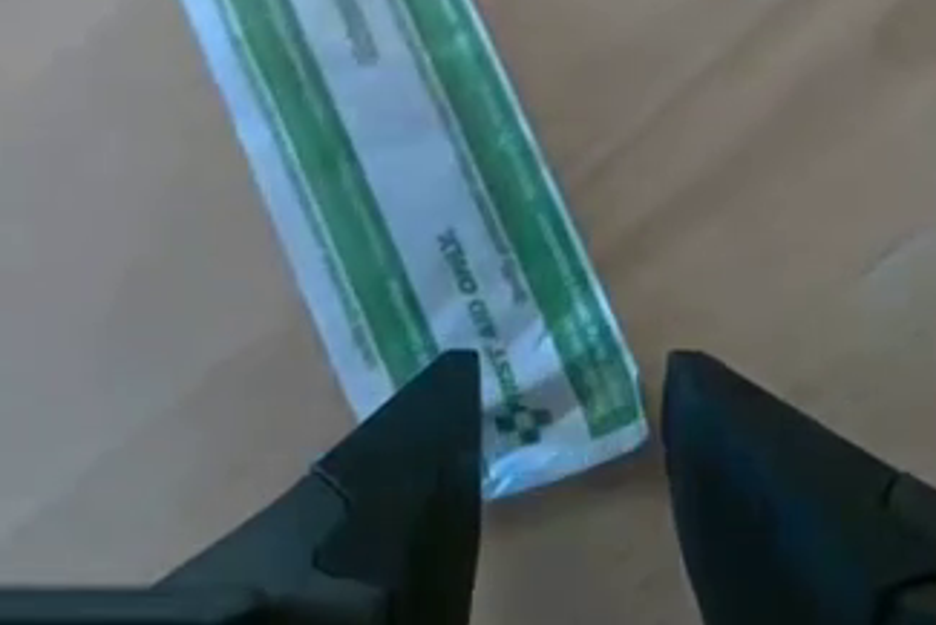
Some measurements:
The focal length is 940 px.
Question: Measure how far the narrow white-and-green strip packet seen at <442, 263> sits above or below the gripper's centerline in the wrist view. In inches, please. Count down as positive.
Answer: -0.5

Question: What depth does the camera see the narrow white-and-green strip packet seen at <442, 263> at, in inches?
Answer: 4.5

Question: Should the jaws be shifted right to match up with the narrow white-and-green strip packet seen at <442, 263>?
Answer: Nope.

